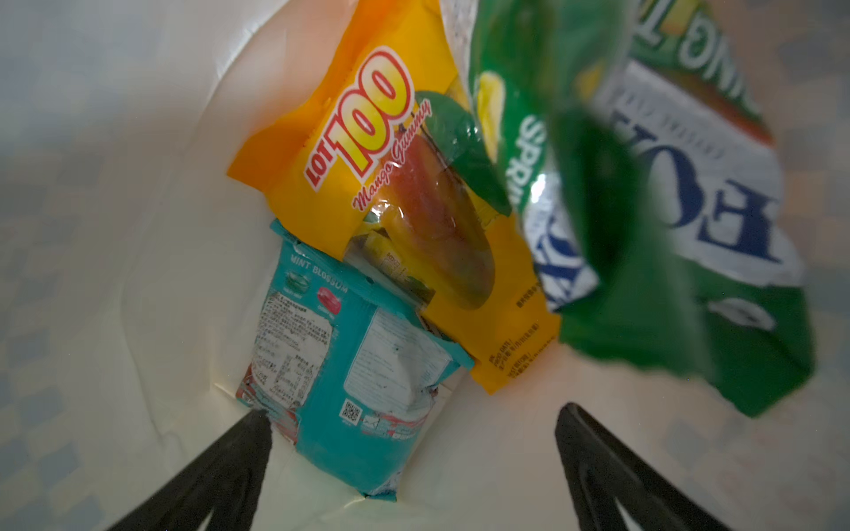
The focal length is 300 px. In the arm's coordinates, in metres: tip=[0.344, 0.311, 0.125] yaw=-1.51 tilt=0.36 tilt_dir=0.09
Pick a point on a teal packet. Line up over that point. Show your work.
Teal packet: at (349, 367)
Where the gripper would land: (417, 337)
Error right in the image ≈ -0.039 m
Error up in the image ≈ -0.021 m
Image right, in the arm's axes = (cos(yaw), sin(yaw)) = (cos(-1.51), sin(-1.51)) = (0.061, -0.998)
Image up, in the arm's axes = (-sin(yaw), cos(yaw)) = (0.998, 0.061)
Move = error right × image right + error up × image up = -0.039 × (0.061, -0.998) + (-0.021) × (0.998, 0.061) = (-0.023, 0.038) m
Target = tip + move = (0.344, 0.311) + (-0.023, 0.038) = (0.321, 0.349) m
Distance to move = √((-0.023)² + 0.038²) = 0.044 m
Already lined up (within 0.02 m)? 0.044 ≥ 0.02, so no
